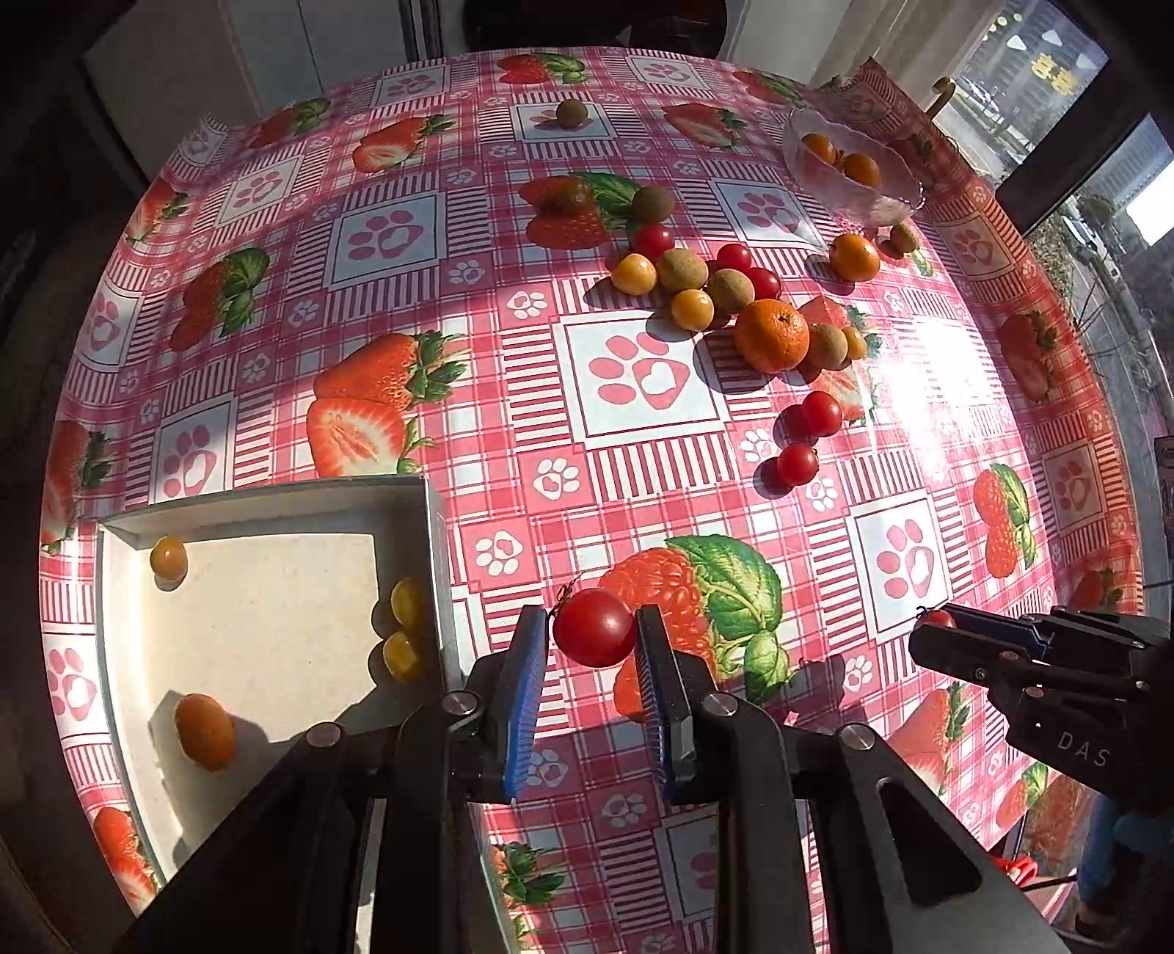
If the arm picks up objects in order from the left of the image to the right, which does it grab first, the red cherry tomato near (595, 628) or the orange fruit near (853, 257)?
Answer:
the red cherry tomato
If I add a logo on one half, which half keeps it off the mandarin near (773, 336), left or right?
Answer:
left
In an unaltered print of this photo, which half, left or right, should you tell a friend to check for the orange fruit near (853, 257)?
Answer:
right
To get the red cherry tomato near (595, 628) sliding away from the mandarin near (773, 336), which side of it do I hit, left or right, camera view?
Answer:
right
